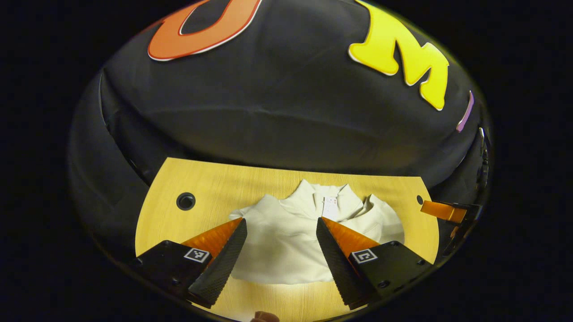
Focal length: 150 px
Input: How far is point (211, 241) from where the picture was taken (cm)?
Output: ~10 centimetres.
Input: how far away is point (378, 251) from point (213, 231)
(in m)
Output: ~0.15 metres.
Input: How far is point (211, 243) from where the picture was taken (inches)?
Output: ~4 inches.
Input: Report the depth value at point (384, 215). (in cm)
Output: ~35 centimetres.
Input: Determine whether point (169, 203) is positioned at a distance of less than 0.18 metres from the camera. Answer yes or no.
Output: No.
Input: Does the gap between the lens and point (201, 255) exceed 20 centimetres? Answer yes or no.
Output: No.
